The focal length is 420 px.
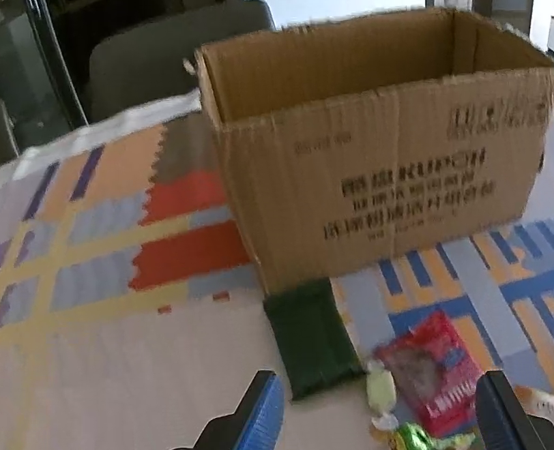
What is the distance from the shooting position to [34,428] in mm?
275

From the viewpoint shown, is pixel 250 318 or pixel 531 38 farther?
pixel 531 38

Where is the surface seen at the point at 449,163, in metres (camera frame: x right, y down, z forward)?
(0.112, -0.042, 0.257)

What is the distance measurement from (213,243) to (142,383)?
0.141m

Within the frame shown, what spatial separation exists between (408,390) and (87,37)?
3.535 meters

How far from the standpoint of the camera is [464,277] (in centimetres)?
29.2

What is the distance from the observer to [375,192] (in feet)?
0.866

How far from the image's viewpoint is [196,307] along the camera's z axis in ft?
1.077

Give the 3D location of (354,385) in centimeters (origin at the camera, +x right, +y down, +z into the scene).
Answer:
(4.7, 10.2, 25.1)

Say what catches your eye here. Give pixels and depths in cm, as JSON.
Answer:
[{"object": "dark green packet", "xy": [314, 345], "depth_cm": 26.9}, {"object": "pale green candy", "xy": [383, 396], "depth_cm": 23.2}, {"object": "open cardboard box", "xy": [385, 151], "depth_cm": 24.1}, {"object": "red packet", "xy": [432, 372], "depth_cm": 23.0}]

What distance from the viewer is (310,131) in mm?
223

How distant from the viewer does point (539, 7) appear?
2.017 m

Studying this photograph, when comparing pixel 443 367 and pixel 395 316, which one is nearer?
pixel 443 367

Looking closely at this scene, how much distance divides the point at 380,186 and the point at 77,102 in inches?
63.62

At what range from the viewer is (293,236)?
275 millimetres

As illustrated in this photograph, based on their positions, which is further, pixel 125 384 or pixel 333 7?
pixel 333 7

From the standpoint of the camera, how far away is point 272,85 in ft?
1.148

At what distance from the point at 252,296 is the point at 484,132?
20.7 centimetres
